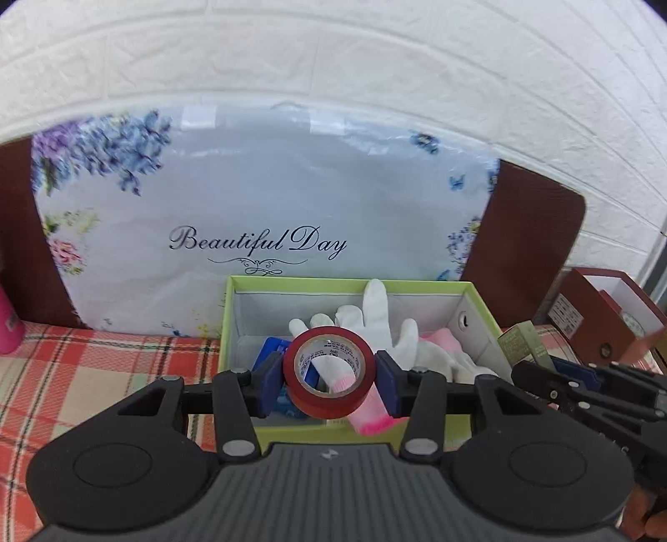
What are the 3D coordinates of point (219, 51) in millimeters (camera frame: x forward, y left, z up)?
(197, 93, 195)

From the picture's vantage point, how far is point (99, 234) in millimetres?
247

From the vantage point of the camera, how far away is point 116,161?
0.212 metres

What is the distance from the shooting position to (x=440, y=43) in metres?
0.214

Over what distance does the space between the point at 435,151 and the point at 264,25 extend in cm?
19.4

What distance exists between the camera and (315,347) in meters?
0.156

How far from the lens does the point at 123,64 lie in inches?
7.02

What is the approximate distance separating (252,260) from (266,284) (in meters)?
0.029

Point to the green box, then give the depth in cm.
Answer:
(480, 307), 33.1 cm

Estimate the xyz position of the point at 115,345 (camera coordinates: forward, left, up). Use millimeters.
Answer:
(308, 261, -77)

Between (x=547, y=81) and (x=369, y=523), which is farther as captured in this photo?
(x=547, y=81)

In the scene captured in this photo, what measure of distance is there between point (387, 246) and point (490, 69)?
0.746 feet

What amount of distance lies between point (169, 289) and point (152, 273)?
0.027 meters

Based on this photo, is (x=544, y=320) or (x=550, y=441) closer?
(x=550, y=441)

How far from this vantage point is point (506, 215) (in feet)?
1.049

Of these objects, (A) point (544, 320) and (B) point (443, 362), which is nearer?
(B) point (443, 362)

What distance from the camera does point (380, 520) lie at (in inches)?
1.58

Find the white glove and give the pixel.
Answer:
(377, 321)

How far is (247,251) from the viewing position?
29.4 cm

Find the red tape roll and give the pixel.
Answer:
[328,372]
